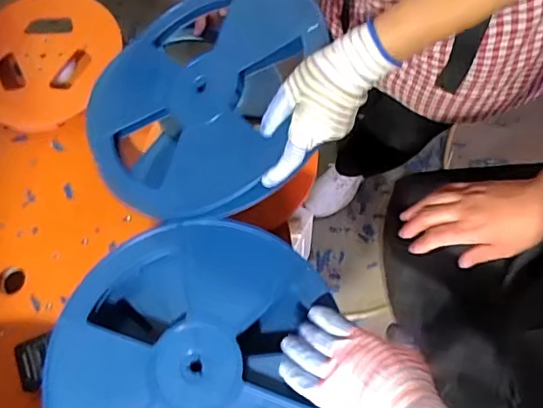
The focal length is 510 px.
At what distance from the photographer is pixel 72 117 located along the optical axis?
0.857m

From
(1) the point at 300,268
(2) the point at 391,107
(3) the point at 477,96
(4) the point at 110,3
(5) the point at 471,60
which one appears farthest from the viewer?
(4) the point at 110,3

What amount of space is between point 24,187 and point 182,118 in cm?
36.9

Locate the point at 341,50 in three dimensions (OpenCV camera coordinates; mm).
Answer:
(67, -146, 483)

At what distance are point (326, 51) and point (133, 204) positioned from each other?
10.87 inches

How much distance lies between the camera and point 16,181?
834 mm

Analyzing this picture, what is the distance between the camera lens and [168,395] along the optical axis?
0.547 metres

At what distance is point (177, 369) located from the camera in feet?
1.811

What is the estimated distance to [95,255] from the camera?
31.73 inches

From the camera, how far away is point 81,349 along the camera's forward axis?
1.850ft

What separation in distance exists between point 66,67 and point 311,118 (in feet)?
1.860

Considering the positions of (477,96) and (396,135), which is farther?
(396,135)

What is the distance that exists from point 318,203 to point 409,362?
2.692 feet

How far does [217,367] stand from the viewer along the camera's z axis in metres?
0.552

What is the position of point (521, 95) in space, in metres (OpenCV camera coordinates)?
(0.384, -0.166, 0.784)

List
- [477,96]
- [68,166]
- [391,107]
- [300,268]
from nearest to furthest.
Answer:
1. [300,268]
2. [477,96]
3. [68,166]
4. [391,107]

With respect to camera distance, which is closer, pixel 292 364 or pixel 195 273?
pixel 292 364

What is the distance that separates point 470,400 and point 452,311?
10.6 cm

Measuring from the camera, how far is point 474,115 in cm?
83.0

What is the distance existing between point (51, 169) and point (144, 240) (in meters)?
0.335

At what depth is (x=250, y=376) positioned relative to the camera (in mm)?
550

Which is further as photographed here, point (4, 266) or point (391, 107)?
point (391, 107)

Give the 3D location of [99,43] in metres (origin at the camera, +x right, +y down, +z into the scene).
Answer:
(-0.299, -0.279, 0.885)
